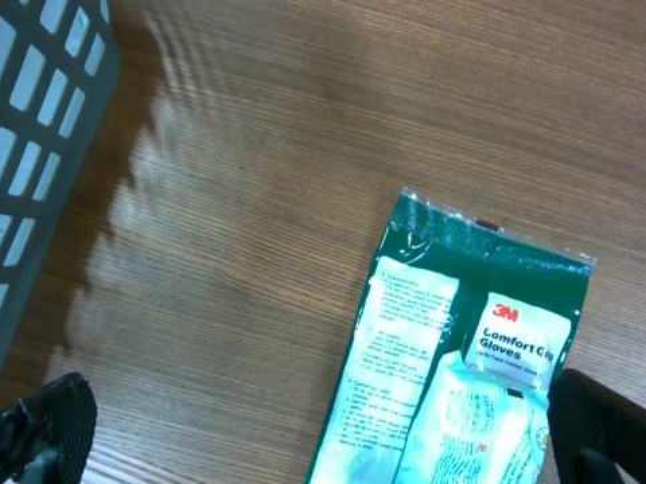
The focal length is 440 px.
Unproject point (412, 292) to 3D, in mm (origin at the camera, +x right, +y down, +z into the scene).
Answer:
(56, 31, 272)

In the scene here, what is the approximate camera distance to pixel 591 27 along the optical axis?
11.79 inches

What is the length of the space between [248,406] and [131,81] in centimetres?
22.4

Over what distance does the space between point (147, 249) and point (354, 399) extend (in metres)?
0.161

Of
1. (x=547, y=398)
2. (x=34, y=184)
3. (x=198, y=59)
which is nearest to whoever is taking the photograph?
(x=34, y=184)

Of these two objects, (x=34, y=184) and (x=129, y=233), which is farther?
(x=129, y=233)

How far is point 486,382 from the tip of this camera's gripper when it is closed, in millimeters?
185

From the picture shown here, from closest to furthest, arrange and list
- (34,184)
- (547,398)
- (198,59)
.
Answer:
(34,184)
(547,398)
(198,59)

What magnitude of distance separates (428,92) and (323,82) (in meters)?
0.071

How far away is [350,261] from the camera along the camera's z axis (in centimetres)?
28.3

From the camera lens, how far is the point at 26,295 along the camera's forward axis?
0.873ft

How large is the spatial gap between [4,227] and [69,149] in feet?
0.199

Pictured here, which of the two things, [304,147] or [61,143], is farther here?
[304,147]

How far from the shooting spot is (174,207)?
28.1 centimetres

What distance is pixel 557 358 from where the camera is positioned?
275mm

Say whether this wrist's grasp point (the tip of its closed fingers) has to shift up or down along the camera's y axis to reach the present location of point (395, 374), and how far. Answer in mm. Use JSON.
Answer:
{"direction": "down", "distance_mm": 47}

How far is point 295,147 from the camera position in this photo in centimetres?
28.6

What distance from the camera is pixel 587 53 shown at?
0.298 metres

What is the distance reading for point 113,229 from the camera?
0.279m

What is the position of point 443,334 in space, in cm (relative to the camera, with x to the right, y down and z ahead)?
(7.4, 5.7, 26.9)

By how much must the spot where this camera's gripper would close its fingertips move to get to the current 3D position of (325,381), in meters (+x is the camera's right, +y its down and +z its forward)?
(0.002, 0.055, 0.183)

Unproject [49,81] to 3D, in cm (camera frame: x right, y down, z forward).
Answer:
(-12.7, -7.4, 20.0)

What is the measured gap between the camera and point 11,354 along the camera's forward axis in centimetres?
27.2

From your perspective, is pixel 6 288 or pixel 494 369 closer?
pixel 6 288

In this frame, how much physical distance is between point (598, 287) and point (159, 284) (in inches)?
11.33

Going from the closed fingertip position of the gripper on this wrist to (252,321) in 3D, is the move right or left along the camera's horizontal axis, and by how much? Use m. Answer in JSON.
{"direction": "left", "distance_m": 0.044}

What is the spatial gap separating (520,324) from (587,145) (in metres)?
0.132
